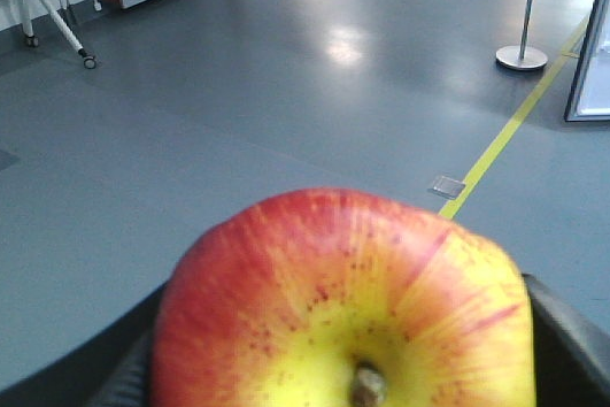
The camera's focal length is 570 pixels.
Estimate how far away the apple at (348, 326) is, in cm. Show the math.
Actual size ≈ 5.9 cm
Edge pixels: (155, 326), (531, 326)
Apparent size = 531 - 155 = 376 px
Depth = focal length · actual size / apparent size = 570 · 5.9 / 376 = 8.9 cm
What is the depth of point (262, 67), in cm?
301.3
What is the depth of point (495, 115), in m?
2.598
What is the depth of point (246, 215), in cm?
9.6
